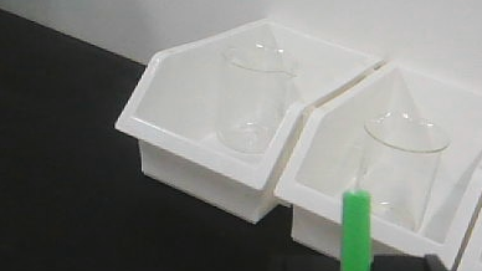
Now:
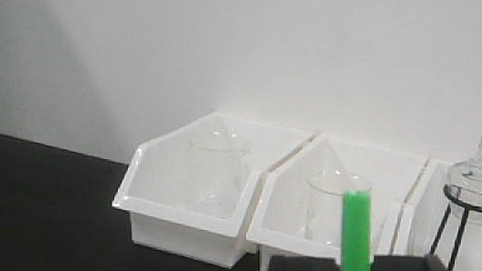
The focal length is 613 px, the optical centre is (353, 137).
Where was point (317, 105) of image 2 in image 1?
[391, 23]
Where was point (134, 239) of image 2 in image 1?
[144, 170]
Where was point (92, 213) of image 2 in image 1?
[104, 128]
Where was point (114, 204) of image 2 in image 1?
[118, 126]
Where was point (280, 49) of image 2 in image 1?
out of view
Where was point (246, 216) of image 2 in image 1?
[277, 165]
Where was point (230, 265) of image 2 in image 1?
[255, 219]
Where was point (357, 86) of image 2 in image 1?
[446, 3]
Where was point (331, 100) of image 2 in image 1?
[410, 18]
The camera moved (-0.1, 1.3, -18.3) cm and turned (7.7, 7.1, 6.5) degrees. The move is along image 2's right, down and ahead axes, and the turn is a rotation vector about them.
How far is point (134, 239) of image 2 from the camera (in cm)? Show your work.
Same point in image 1: (144, 170)
Lens distortion: small
With the camera's turn undone = (144, 170) rotated by (-7.7, -7.1, -6.5) degrees = (60, 288)
Parallax in x = 60 - 134 = -74 px
Pixels from centre = 60 - 353 = -293 px
Depth = (focal length * move right - pixels from centre * move ahead) / parallax = (613 * (-0.1) - (-293) * (-18.3)) / (-74) = (-61.3 - 5361.9) / (-74) = -5423.2 / (-74) = 73.3 cm
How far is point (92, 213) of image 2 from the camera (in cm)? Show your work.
Same point in image 1: (104, 128)
Lens distortion: small
With the camera's turn undone = (104, 128) rotated by (-7.7, -7.1, -6.5) degrees = (13, 248)
Parallax in x = 13 - 92 = -79 px
Pixels from centre = 13 - 353 = -340 px
Depth = (focal length * move right - pixels from centre * move ahead) / parallax = (613 * (-0.1) - (-340) * (-18.3)) / (-79) = (-61.3 - 6222) / (-79) = -6283.3 / (-79) = 79.5 cm
